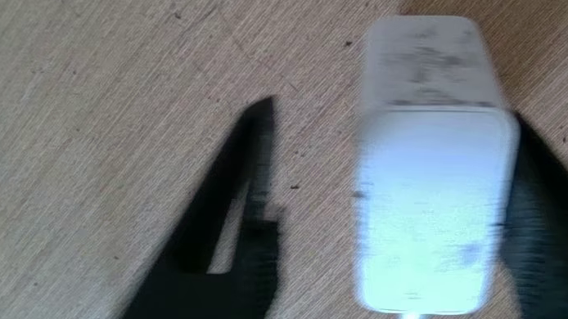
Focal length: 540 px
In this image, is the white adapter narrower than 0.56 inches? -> No
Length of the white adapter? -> Approx. 2.8 inches
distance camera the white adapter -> Approx. 3.8 inches
